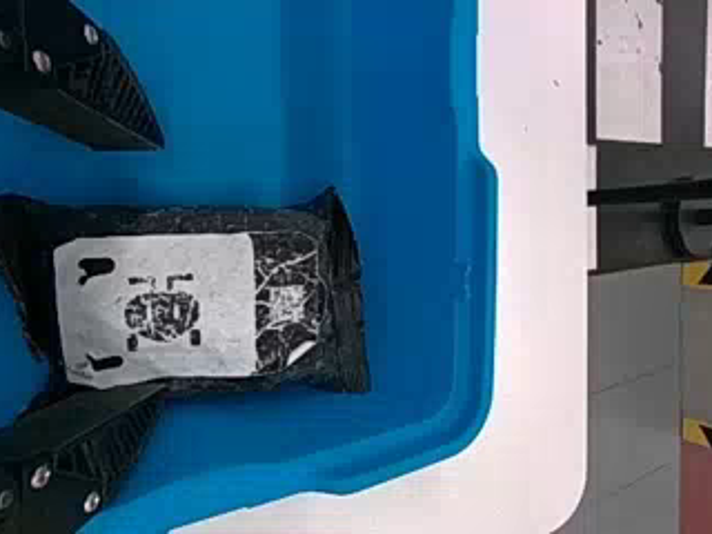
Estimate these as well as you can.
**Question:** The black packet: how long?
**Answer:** Somewhere around 128 mm.

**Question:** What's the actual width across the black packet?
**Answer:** roughly 70 mm

